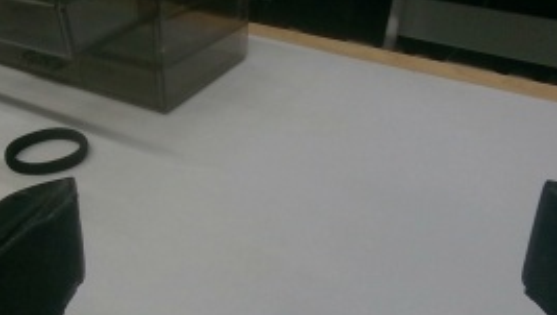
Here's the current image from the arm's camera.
Measured from the camera, point (x=268, y=257) is 8.7 inches away.
Relative to point (x=128, y=272), point (x=510, y=97) is further back by 7.6 inches.
Depth comparison of point (x=407, y=240) and point (x=9, y=74): the farther is point (x=9, y=74).
The vector from point (x=432, y=136) to point (x=103, y=282) has a length of 9.6 inches.
Between point (x=432, y=136) and point (x=103, y=282), the one that lies farther from the camera is point (x=432, y=136).
Measured in 3D, the distance from point (x=510, y=97) to point (x=9, y=74) is 16.7 inches.
